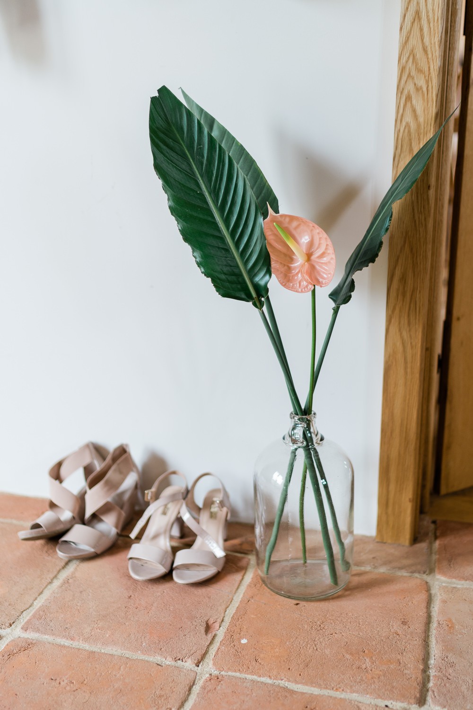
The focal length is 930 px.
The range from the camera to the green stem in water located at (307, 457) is 151 centimeters.
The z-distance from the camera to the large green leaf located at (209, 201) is 141 centimeters.
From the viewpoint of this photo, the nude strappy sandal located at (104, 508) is 172 centimeters away.
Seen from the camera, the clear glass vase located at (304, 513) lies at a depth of 156 centimeters.
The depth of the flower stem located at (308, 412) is 152 centimeters.
